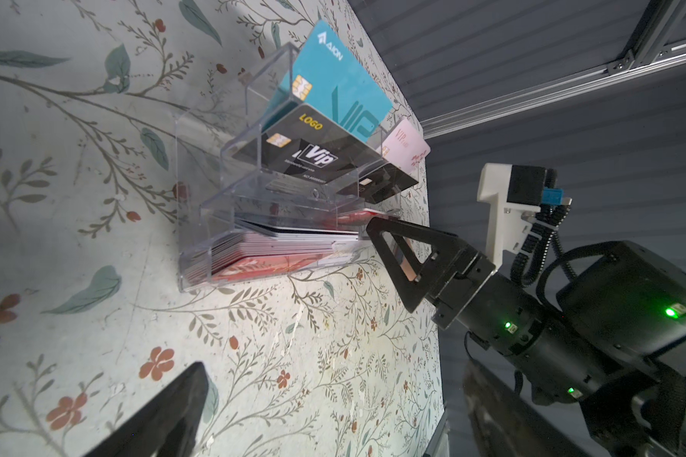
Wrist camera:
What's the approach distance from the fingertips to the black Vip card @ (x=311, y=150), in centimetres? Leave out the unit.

10.1

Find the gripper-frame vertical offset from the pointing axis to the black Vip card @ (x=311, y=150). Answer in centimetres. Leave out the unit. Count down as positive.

-5.7

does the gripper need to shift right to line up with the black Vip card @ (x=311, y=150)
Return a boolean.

False

